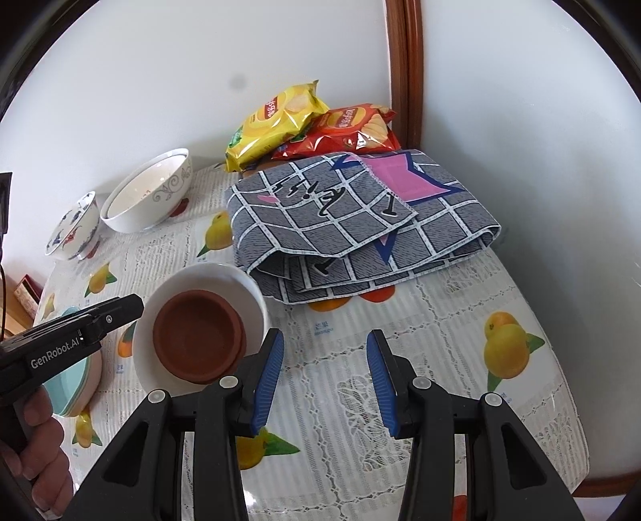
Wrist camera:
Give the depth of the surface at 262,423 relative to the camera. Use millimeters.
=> 72 mm
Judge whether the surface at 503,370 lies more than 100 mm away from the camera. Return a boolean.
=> true
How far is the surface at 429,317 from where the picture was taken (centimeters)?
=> 20.2 cm
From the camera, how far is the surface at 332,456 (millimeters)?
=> 145 mm
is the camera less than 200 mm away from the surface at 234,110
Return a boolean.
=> false
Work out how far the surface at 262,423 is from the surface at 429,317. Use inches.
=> 6.8 in
